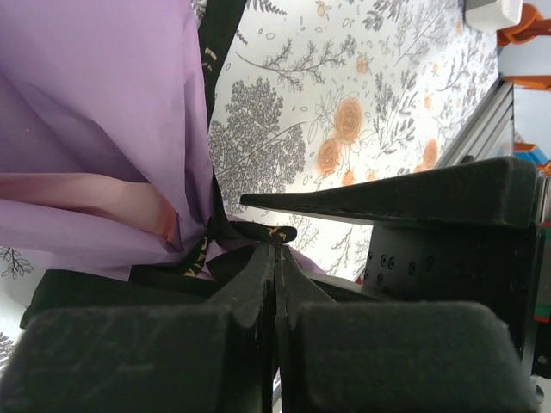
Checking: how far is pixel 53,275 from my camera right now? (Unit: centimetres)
15.9 cm.

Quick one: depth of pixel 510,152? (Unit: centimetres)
66.5 cm.

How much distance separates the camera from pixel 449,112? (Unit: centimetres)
44.5 cm.

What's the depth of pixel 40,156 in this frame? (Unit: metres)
0.143 m.

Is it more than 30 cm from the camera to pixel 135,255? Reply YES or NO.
NO.

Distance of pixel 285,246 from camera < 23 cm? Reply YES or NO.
YES.

